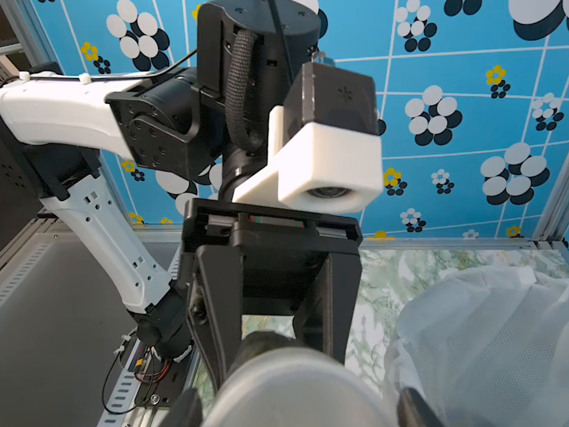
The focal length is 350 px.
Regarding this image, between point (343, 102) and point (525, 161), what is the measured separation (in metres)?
0.714

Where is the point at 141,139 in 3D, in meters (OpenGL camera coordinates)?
(-0.108, 0.052, -0.264)

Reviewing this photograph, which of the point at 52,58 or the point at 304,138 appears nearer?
the point at 304,138

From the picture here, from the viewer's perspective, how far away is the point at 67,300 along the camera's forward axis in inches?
28.90

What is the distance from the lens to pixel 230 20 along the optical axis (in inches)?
7.48

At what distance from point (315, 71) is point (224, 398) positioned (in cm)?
9.7

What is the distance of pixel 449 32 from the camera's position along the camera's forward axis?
0.553 metres

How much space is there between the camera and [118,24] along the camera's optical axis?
0.601 m

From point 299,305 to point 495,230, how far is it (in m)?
0.733

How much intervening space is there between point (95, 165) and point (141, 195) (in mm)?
385

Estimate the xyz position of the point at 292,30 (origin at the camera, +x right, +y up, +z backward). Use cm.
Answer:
(0.5, 9.5, -19.2)

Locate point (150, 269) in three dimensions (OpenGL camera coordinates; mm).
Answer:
(-201, -78, -525)

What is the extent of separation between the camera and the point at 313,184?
112 millimetres

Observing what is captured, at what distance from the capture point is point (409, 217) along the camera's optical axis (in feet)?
2.566

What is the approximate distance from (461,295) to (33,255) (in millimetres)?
928

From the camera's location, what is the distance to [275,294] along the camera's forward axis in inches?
8.11

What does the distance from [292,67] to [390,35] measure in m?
0.448

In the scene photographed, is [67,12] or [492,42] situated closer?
[492,42]

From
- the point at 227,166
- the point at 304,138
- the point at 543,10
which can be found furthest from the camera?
the point at 543,10

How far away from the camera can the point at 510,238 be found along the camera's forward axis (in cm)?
76.9

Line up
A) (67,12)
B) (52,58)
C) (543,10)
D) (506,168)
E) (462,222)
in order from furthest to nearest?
(462,222) > (506,168) > (52,58) > (67,12) > (543,10)

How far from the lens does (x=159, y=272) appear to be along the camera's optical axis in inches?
21.26

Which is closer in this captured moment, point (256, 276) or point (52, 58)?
point (256, 276)
